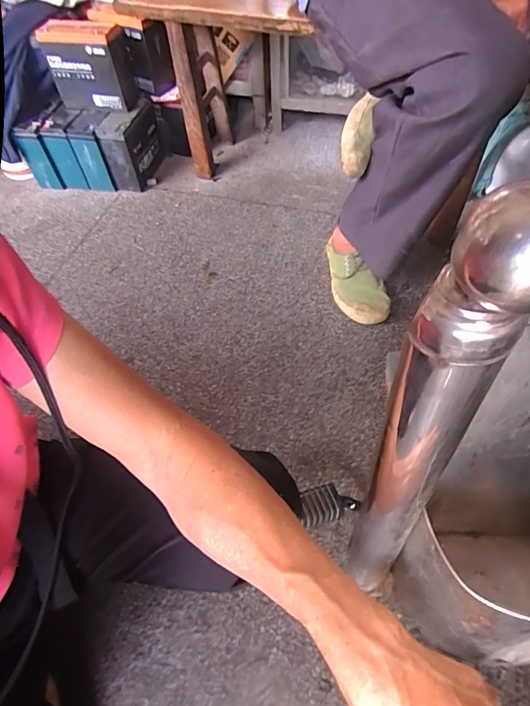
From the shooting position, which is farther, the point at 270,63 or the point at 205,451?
the point at 270,63

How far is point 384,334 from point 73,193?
966mm

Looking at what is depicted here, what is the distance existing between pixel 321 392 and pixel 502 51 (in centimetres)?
54.5

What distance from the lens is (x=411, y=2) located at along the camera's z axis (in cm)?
52.8

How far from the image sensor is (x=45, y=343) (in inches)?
9.99

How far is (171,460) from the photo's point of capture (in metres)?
0.314

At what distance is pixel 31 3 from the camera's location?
1087 millimetres

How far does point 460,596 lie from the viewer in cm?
23.8

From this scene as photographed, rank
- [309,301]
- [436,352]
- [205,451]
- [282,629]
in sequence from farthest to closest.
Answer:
[309,301], [282,629], [205,451], [436,352]

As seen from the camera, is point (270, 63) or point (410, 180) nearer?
point (410, 180)

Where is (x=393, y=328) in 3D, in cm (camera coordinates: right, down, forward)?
(26.9, -5.1, 86.4)

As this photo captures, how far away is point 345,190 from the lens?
114.6 cm

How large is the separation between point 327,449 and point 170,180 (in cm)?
91.1

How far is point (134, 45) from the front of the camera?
1.055 meters

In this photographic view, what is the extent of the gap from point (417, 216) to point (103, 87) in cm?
88.2

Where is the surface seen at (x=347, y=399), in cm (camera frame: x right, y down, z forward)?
(15.4, 8.7, 77.1)

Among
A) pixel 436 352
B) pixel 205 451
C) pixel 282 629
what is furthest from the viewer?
pixel 282 629

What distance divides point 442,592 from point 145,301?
0.831 meters

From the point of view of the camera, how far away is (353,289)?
34.18 inches

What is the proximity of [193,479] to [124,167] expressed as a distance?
1.068 m

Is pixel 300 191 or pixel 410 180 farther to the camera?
pixel 300 191

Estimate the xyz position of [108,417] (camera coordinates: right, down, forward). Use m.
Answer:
(-0.109, 0.045, 0.288)

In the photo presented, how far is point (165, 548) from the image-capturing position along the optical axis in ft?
1.163
